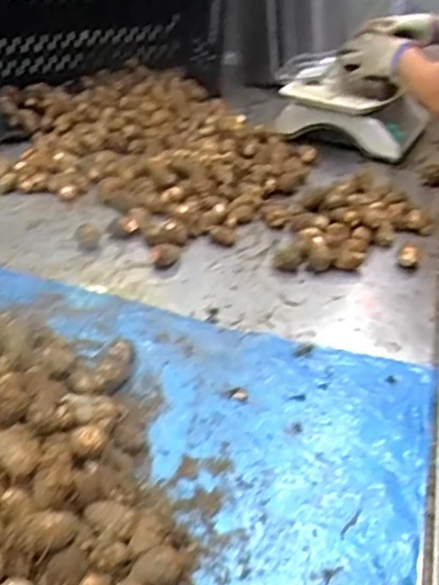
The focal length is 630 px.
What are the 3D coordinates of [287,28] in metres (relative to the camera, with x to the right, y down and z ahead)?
(0.165, -0.645, 1.566)

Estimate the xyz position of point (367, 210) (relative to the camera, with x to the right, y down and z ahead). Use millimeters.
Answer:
(249, -139, 1078)

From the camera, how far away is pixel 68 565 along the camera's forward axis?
0.586 m

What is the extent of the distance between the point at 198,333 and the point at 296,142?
642 mm

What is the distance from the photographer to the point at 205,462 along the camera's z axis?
0.735 m

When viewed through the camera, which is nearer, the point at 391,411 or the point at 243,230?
the point at 391,411

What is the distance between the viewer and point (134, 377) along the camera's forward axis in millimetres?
847

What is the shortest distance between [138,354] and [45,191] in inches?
20.64

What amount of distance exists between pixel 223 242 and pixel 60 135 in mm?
546

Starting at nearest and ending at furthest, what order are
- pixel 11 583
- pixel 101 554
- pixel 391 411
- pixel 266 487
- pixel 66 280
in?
pixel 11 583, pixel 101 554, pixel 266 487, pixel 391 411, pixel 66 280

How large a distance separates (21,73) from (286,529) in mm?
1273

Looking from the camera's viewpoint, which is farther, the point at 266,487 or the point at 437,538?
the point at 266,487

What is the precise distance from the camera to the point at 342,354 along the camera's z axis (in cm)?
87.4

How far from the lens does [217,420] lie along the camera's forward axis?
0.782 m

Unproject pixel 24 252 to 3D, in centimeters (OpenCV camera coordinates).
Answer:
(-34.1, -7.0, 109.1)

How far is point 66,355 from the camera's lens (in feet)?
2.603

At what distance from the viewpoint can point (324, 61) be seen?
1331mm

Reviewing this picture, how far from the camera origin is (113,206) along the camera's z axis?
47.05 inches

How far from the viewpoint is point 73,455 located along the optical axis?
66.4cm

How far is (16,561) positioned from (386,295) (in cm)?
66.5

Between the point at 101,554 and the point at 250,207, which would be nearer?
the point at 101,554

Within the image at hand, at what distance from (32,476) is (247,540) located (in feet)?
0.761

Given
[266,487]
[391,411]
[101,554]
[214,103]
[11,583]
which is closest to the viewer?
[11,583]
